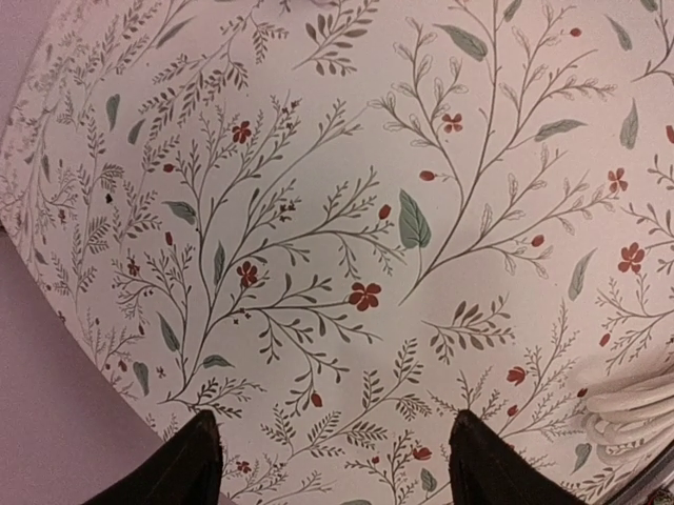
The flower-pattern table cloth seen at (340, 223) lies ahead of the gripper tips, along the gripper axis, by 5.1 inches.
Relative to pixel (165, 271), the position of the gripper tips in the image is lower.
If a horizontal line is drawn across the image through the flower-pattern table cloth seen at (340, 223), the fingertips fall below it.
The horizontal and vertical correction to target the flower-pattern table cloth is 0.1 inches right and 0.5 inches up.
